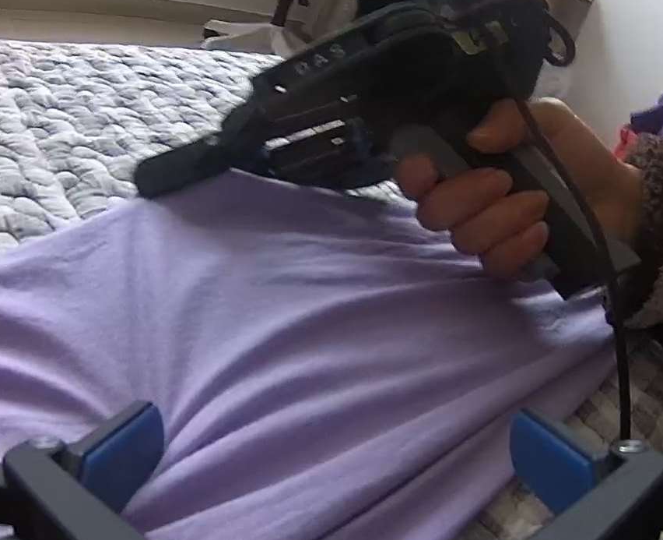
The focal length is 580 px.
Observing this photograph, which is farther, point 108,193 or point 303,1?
point 303,1

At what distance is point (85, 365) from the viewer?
6.00 inches

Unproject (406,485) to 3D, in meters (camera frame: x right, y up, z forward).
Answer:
(0.022, -0.063, 0.162)

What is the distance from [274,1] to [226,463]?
7.929 ft

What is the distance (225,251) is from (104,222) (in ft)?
0.16

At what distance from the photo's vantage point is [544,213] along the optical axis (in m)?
0.23

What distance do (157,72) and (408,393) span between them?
0.31 meters

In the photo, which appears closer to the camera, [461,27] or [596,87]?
[461,27]

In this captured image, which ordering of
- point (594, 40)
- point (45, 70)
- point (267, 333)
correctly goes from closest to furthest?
1. point (267, 333)
2. point (45, 70)
3. point (594, 40)

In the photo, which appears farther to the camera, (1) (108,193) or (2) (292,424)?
(1) (108,193)

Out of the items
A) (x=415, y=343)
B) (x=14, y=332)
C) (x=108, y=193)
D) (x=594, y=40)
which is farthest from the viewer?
(x=594, y=40)

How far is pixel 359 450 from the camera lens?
0.539 feet

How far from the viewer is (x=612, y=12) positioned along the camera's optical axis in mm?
1722

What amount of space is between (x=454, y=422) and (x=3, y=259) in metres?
0.16

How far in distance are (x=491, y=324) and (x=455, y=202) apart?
5.3 cm

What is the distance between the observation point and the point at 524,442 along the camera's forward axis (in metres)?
0.13

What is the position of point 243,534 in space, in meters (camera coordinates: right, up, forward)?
(-0.021, -0.063, 0.129)

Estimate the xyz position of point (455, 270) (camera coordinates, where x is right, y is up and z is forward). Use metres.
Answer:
(0.056, 0.000, 0.258)

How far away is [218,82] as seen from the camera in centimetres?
40.5

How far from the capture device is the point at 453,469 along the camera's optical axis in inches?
6.78

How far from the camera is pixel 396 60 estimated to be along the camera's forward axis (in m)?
0.21

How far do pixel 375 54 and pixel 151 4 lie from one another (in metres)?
2.13

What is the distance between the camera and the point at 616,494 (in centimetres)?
7.7
